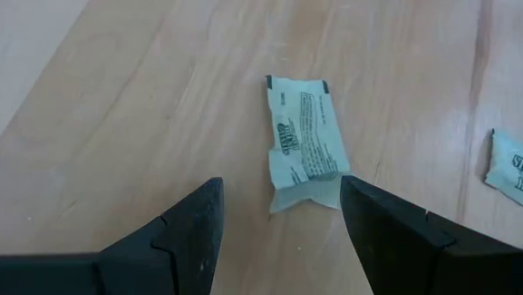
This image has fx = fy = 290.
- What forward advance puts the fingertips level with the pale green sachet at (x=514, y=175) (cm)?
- ~4.3 centimetres.
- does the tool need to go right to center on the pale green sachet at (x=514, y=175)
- Yep.
